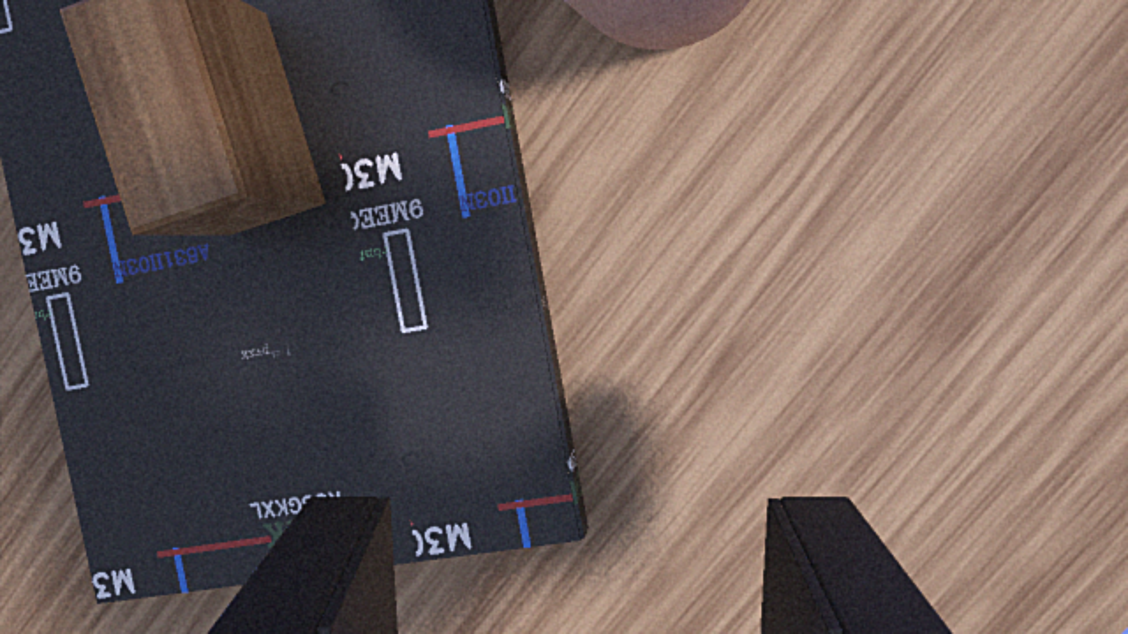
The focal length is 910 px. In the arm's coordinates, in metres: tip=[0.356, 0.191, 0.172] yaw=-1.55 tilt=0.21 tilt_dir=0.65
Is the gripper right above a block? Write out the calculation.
Block: at (192, 113)
Going straight down, the gripper lands at: (631, 414)
Offset right in the picture ≈ -0.086 m
Offset up in the picture ≈ 0.070 m
Picture right, in the arm's axes = (cos(yaw), sin(yaw)) = (cos(-1.55), sin(-1.55)) = (0.021, -1.000)
Picture up, in the arm's axes = (-sin(yaw), cos(yaw)) = (1.000, 0.021)
Move = offset right × picture right + offset up × picture up = -0.086 × (0.021, -1.000) + 0.070 × (1.000, 0.021) = (0.068, 0.087) m
Target = tip + move = (0.356, 0.191) + (0.068, 0.087) = (0.424, 0.278) m
Distance to move = √(0.068² + 0.087²) = 0.110 m
Lined up (within 0.02 m)? 0.110 ≥ 0.02, so no
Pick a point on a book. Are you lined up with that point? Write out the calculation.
Book: at (300, 310)
Going straight down, the gripper lands at: (631, 414)
Offset right in the picture ≈ -0.083 m
Offset up in the picture ≈ 0.026 m
Picture right, in the arm's axes = (cos(yaw), sin(yaw)) = (cos(-1.55), sin(-1.55)) = (0.021, -1.000)
Picture up, in the arm's axes = (-sin(yaw), cos(yaw)) = (1.000, 0.021)
Move = offset right × picture right + offset up × picture up = -0.083 × (0.021, -1.000) + 0.026 × (1.000, 0.021) = (0.024, 0.084) m
Target = tip + move = (0.356, 0.191) + (0.024, 0.084) = (0.380, 0.275) m
Distance to move = √(0.024² + 0.084²) = 0.087 m
Lined up (within 0.02 m)? 0.087 ≥ 0.02, so no
